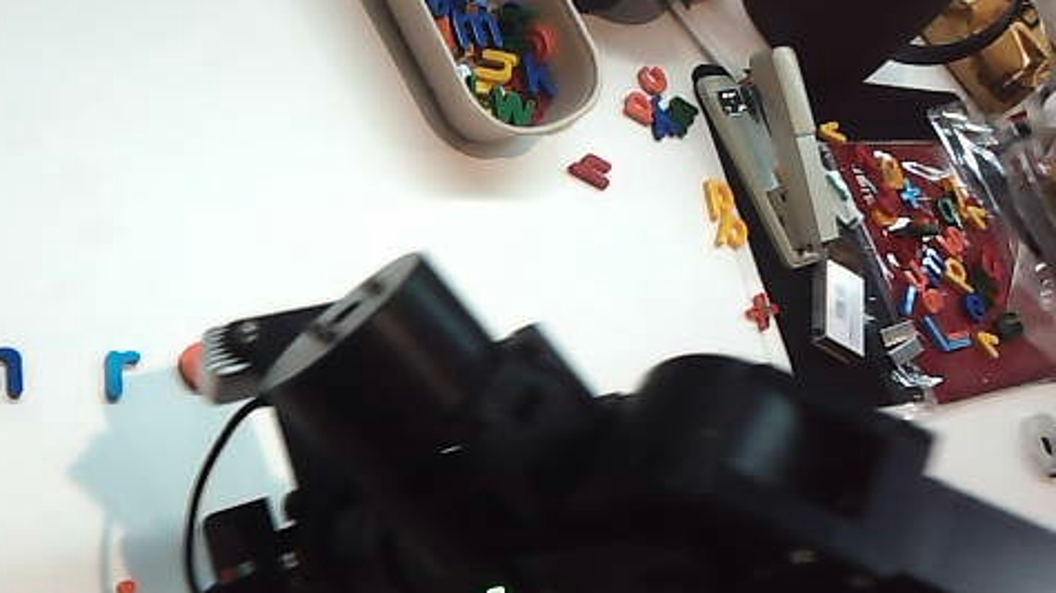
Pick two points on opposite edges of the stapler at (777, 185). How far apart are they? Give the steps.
Actual size ~ 14.5 cm
Edge pixels: (748, 82), (799, 264)
Size in the image = sqrt((799 - 748)**2 + (264 - 82)**2) = 189 px
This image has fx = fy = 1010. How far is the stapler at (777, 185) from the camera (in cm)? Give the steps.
Depth = focal length * actual size / size in the image = 1010 * 14.5 / 189 = 77.5 cm
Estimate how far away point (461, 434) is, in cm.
26.0
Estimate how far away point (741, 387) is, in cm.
24.3
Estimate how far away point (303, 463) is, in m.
0.357
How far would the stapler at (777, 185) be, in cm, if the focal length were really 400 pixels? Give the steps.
Depth = focal length * actual size / size in the image = 400 * 14.5 / 189 = 30.7 cm
